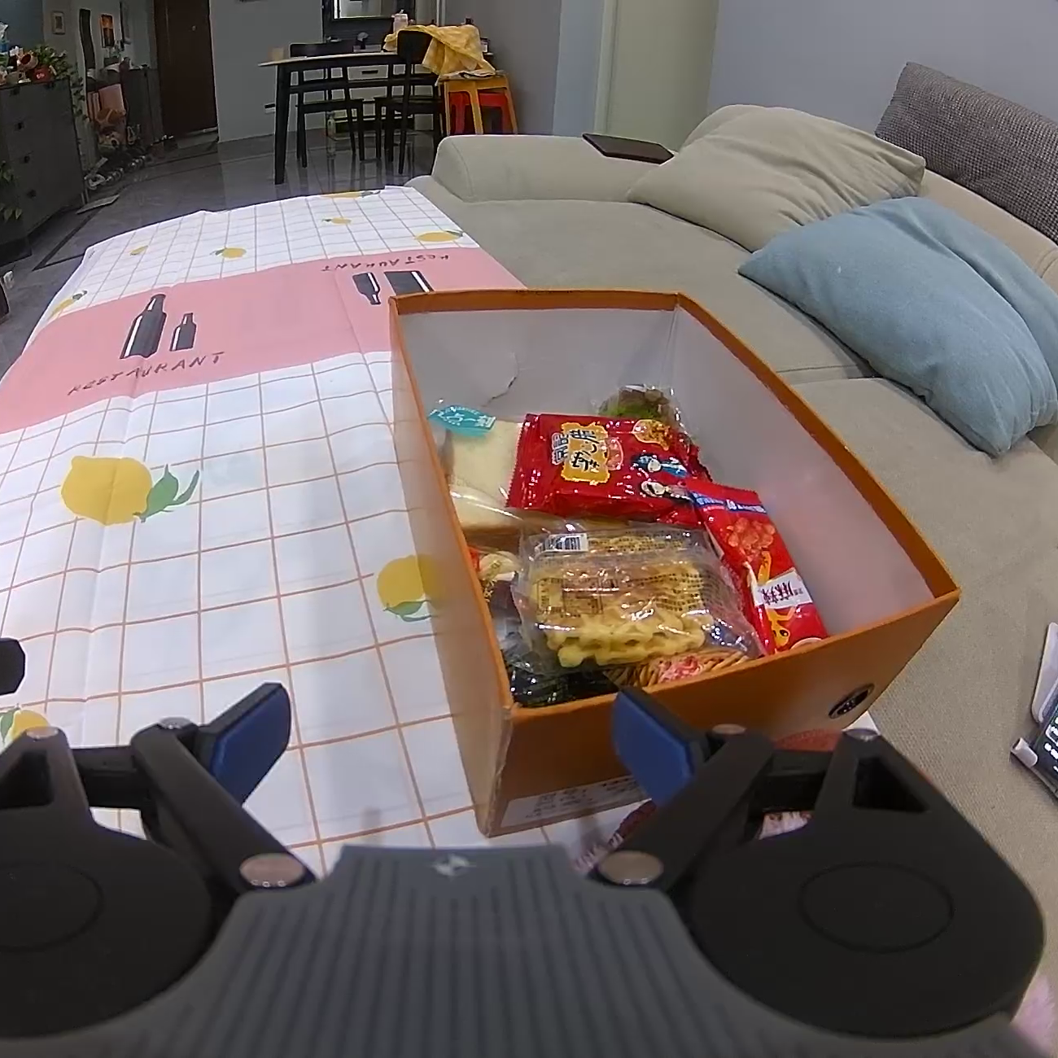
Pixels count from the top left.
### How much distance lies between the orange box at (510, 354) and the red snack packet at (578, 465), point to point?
4.4 in

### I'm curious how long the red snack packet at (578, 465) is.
4.6 in

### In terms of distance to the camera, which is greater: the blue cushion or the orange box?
The blue cushion

